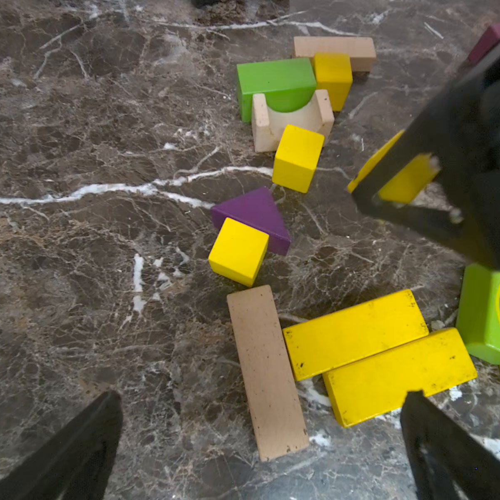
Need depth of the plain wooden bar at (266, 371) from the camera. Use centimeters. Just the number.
16.8
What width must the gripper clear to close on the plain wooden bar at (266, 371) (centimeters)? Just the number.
2.9
